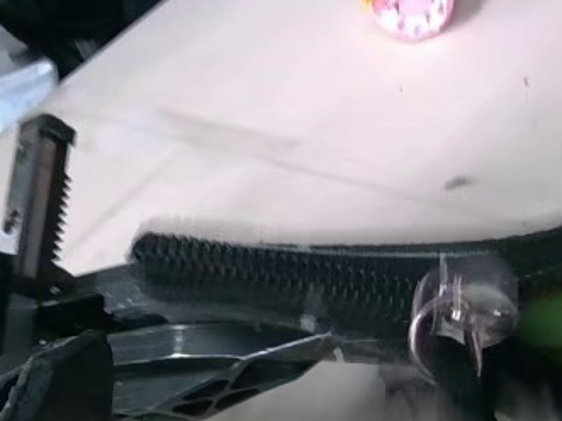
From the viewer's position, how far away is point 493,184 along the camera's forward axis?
0.295m

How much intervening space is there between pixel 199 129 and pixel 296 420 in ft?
0.817

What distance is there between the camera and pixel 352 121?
0.380m

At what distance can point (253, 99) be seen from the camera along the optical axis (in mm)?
446

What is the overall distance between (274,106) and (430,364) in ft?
1.112

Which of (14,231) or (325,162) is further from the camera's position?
(325,162)

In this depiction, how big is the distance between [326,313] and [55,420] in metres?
0.048

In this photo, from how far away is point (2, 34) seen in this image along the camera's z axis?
89.5 centimetres

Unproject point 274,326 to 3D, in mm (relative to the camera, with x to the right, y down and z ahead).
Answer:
(-1, 22, 124)

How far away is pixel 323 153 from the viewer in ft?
1.203

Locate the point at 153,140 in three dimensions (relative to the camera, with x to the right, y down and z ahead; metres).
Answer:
(-0.086, -0.047, 0.461)

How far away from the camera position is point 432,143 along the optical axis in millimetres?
336

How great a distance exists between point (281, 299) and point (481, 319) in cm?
3.1

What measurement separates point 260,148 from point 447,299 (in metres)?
0.303

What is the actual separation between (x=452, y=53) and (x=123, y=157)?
0.221m

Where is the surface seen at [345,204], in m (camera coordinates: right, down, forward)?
(0.031, -0.002, 0.325)

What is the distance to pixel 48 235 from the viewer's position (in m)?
0.174

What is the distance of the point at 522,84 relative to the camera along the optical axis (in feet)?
1.124

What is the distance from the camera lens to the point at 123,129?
49.6 cm
